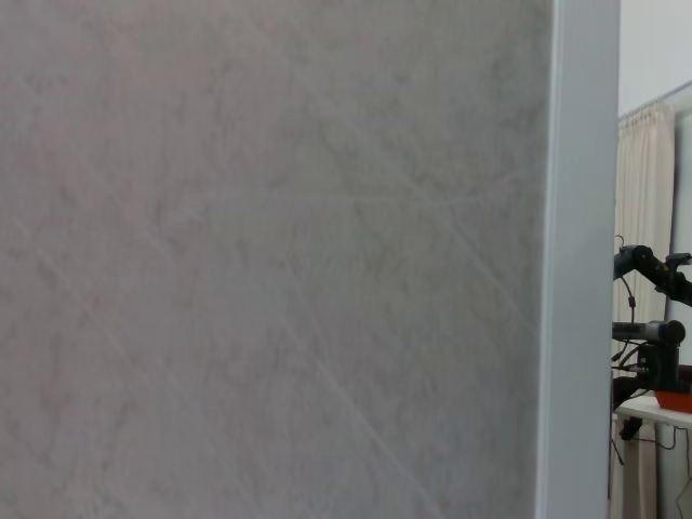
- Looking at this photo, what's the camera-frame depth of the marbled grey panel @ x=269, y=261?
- 49.4 cm
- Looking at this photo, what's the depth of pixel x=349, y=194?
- 50.6 cm
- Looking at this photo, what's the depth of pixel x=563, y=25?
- 54.6 cm
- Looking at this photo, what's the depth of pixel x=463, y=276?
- 51.9 cm
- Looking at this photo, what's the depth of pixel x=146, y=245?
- 48.1 cm
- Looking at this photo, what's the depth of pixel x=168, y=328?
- 48.0 cm
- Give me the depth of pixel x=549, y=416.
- 52.4 cm
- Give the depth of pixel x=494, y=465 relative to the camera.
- 51.7 cm
